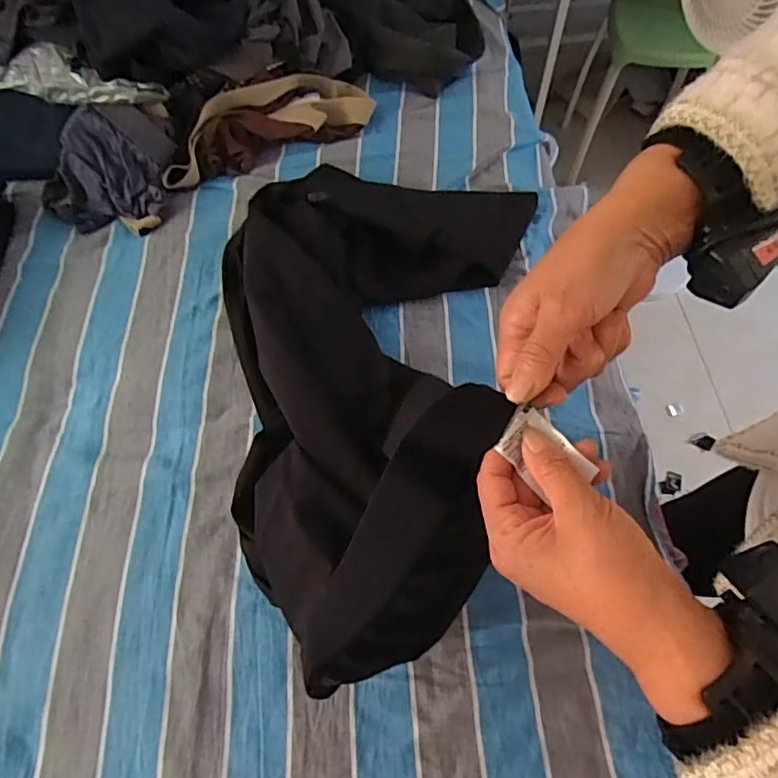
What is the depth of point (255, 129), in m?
0.727
